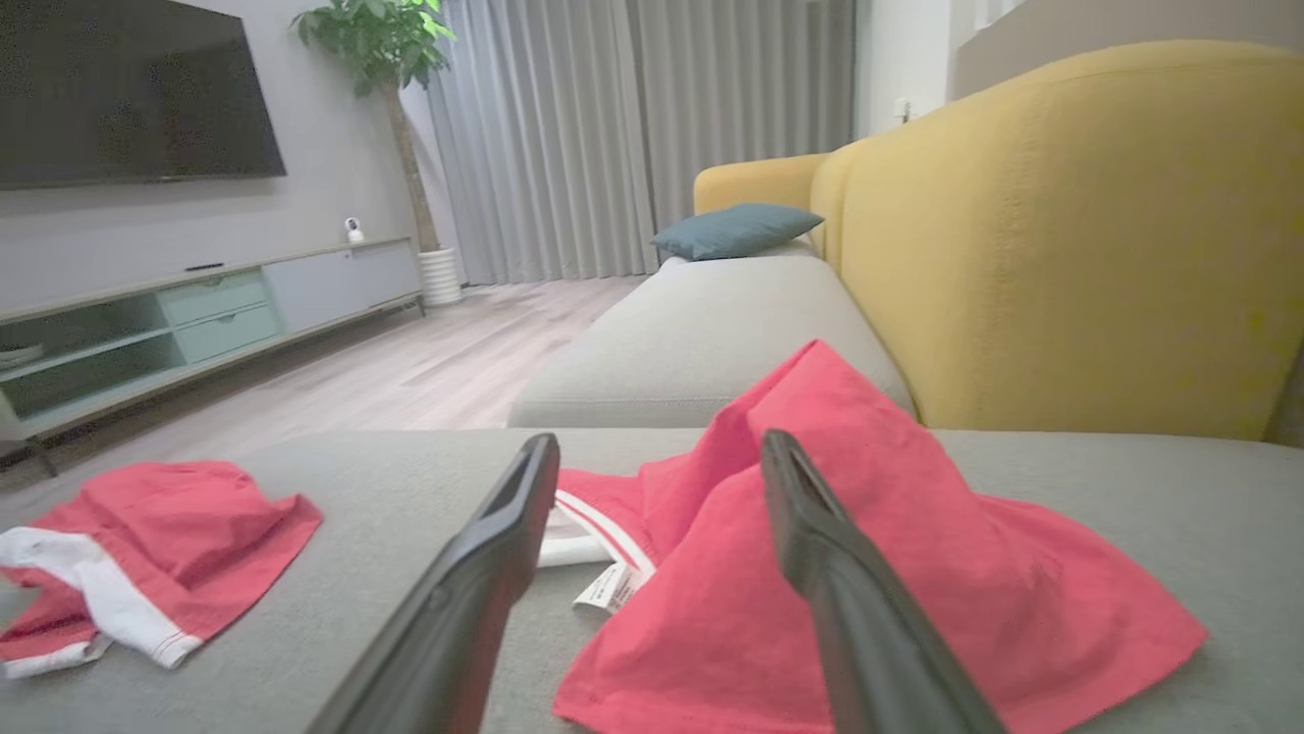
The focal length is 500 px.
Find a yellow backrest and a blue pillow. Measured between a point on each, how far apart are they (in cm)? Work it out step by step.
Yellow backrest: at (1066, 232), depth ≈ 43.6 cm
Blue pillow: at (740, 230), depth ≈ 165.9 cm
Offset across the image ≈ 43.7 cm
Depth offset = 165.9 − 43.6 = 122.3 cm
Straight-line distance = √(offset across the image² + depth offset²) = √(43.7² + 122.3²) = 129.9 cm
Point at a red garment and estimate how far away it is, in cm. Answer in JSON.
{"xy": [1066, 628], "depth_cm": 21.3}
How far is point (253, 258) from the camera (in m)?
2.439
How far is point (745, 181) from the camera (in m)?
2.679
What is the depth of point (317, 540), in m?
0.356
